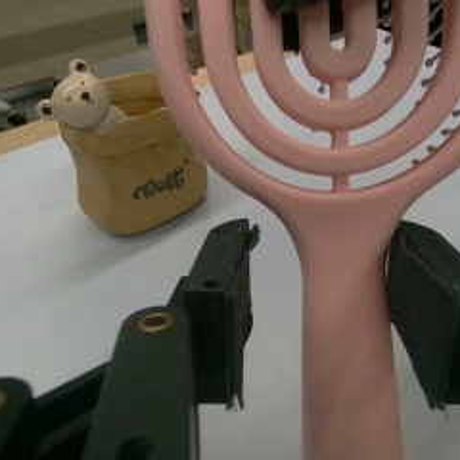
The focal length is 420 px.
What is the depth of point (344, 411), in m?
0.093
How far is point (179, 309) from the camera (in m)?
0.074
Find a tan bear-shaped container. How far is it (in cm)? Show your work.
Pixel: (142, 175)
Opposite edges: (73, 63), (164, 223)
Span in pixels = sqrt((164 - 73)**2 + (223 - 63)**2) = 184 px
Actual span ~ 10.4 cm
Distance from the camera = focal length * actual span / span in pixels = 420 * 10.4 / 184 = 23.7 cm
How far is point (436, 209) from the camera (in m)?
0.274
